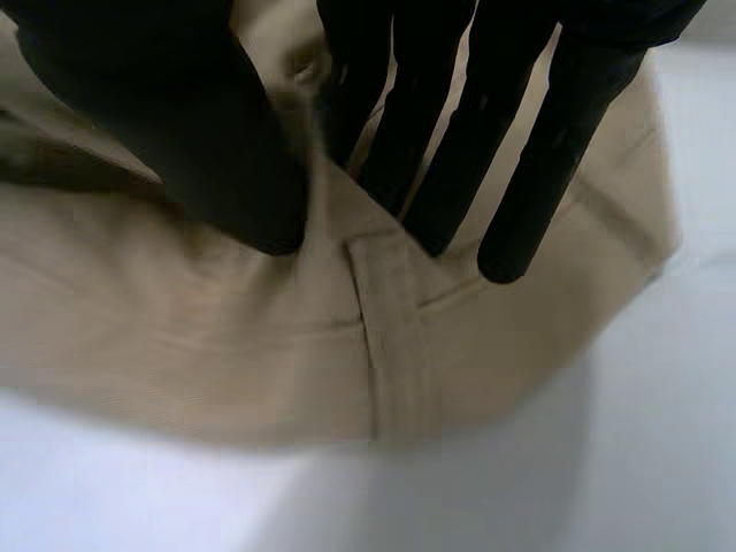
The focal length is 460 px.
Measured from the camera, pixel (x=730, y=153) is 27 cm away.
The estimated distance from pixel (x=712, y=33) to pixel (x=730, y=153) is 37 cm.
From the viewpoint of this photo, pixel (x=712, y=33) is 52 cm away.
